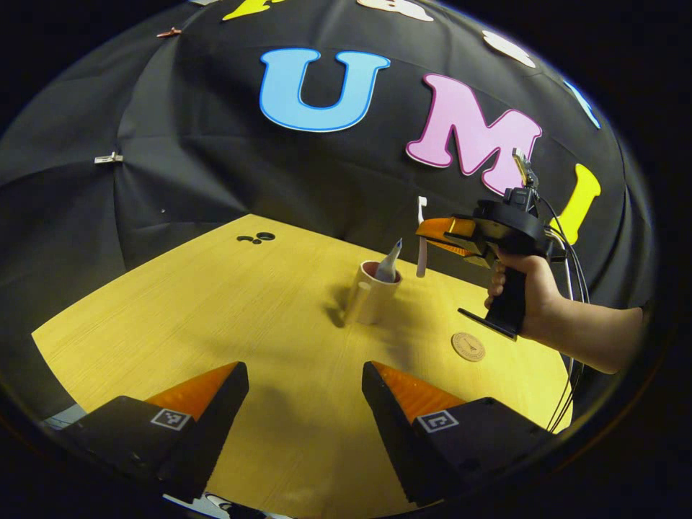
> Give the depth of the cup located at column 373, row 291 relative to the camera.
14.2 inches
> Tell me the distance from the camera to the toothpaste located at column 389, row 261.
14.7 inches
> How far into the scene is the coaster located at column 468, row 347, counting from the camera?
15.4 inches
